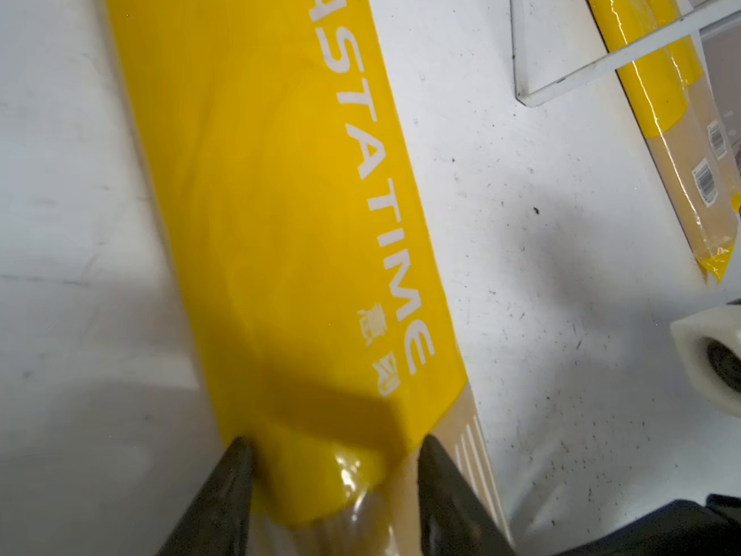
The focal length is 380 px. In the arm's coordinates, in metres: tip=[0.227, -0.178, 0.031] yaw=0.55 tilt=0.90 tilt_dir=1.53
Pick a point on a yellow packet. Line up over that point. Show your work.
Yellow packet: pixel (243, 25)
Where the gripper would land: (331, 456)
Offset right in the picture ≈ -0.028 m
Offset up in the picture ≈ 0.103 m
Picture right, in the arm's axes = (cos(yaw), sin(yaw)) = (cos(0.55), sin(0.55)) = (0.853, 0.523)
Picture up, in the arm's axes = (-sin(yaw), cos(yaw)) = (-0.523, 0.853)
Move = offset right × picture right + offset up × picture up = -0.028 × (0.853, 0.523) + 0.103 × (-0.523, 0.853) = (-0.078, 0.073) m
New position = tip + move = (0.227, -0.178) + (-0.078, 0.073) = (0.149, -0.105) m
Distance to move = √((-0.078)² + 0.073²) = 0.107 m
Already lined up (within 0.02 m)? 0.107 ≥ 0.02, so no
